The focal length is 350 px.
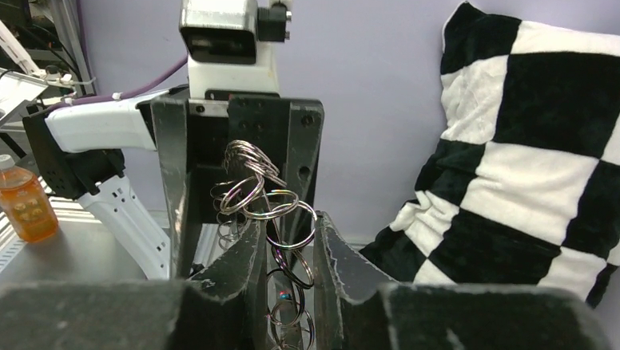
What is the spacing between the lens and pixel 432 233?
0.656 metres

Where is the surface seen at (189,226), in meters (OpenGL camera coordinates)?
(-0.074, -0.032, -0.210)

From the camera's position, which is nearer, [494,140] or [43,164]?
[43,164]

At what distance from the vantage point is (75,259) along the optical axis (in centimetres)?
72.7

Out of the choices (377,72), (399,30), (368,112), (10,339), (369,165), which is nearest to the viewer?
(10,339)

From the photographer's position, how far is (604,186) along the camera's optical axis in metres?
0.539

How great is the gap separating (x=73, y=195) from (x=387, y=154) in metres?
0.602

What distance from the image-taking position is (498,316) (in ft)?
0.106

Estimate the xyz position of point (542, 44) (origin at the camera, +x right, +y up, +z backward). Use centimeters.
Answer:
(36.4, 20.5, -55.4)

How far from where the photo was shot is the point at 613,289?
2.137ft

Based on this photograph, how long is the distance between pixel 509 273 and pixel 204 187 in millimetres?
533

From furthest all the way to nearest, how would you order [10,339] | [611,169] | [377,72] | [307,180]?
[377,72], [611,169], [307,180], [10,339]

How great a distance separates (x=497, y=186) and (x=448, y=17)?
1.023 ft

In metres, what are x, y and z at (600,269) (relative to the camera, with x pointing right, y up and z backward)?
(0.468, -0.152, -0.568)

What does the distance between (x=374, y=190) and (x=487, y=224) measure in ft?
0.980

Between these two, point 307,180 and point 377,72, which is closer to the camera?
point 307,180

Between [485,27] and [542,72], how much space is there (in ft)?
0.402

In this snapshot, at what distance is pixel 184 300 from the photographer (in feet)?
0.110

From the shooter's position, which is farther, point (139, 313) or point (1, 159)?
point (1, 159)

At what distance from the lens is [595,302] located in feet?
2.013

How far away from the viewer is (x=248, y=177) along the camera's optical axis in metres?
0.225

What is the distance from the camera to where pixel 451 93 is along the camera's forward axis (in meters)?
0.670

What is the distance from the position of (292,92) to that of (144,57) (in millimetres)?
297
